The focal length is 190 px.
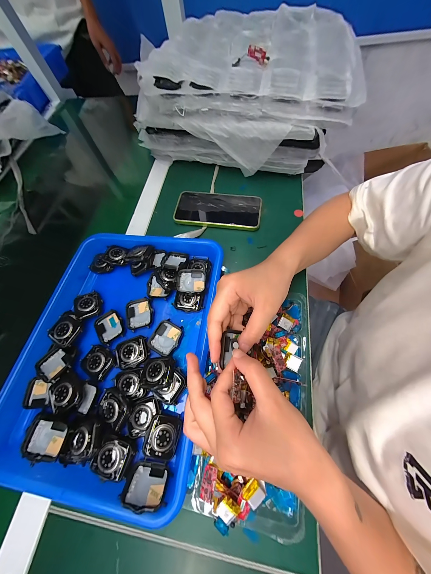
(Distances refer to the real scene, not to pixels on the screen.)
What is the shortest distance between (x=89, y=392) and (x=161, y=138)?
455 millimetres

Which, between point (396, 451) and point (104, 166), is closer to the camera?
point (396, 451)

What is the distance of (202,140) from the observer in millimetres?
363

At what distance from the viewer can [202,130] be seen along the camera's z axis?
0.345 meters

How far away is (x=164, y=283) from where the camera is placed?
0.930ft

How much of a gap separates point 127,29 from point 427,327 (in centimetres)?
147.2

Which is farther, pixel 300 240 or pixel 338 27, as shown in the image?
pixel 338 27

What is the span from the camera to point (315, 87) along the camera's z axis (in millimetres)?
275

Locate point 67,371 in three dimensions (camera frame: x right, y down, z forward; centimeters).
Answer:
(-18.8, 10.7, 24.7)

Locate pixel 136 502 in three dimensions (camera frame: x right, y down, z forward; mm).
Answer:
(-77, 209, 189)

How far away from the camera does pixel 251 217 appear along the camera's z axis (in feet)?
1.667

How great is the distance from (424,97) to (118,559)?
1497 mm

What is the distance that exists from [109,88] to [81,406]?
120.7cm

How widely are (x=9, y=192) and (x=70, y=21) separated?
2.232 ft

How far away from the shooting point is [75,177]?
0.957m

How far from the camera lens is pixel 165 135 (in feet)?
1.244

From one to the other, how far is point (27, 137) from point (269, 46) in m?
0.557

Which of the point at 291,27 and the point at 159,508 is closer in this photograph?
the point at 159,508

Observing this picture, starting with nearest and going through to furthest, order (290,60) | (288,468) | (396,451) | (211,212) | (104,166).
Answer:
1. (288,468)
2. (396,451)
3. (290,60)
4. (211,212)
5. (104,166)

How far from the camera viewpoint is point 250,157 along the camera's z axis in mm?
354

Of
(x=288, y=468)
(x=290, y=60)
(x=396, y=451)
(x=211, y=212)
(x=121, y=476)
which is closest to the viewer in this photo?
(x=288, y=468)

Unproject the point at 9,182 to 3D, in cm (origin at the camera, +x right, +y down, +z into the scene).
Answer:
(-50.7, -25.7, 48.0)

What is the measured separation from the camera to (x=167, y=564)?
0.644ft
